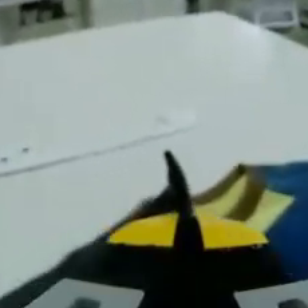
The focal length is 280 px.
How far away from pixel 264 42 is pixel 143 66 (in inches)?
13.41

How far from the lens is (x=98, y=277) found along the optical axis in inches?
2.93

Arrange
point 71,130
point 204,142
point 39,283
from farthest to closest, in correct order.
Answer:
1. point 71,130
2. point 204,142
3. point 39,283

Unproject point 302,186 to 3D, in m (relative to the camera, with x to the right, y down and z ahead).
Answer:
(0.161, 0.042, 0.285)

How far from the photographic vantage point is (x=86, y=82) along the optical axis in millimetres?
535

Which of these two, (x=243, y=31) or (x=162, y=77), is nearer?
(x=162, y=77)

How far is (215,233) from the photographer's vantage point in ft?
0.318

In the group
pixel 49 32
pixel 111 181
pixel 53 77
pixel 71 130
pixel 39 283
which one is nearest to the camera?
pixel 39 283

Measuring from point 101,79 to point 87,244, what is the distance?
0.366 m

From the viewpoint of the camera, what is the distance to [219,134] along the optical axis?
0.381 m

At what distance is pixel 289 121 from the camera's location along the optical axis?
38.9 centimetres

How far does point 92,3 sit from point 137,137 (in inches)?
75.97

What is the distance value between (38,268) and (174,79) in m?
0.403

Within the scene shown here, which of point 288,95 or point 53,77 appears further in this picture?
point 53,77

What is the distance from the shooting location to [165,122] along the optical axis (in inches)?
16.17

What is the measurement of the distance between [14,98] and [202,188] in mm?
404

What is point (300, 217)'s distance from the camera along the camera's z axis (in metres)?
0.252

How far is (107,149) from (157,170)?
3.00 inches

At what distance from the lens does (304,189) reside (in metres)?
0.281

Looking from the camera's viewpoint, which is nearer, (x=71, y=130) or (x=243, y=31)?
(x=71, y=130)

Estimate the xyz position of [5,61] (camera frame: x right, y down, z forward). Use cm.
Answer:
(-40.7, -22.5, 66.8)

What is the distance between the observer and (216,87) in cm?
48.6

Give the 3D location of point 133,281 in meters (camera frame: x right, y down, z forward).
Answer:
(-0.006, 0.036, 0.073)
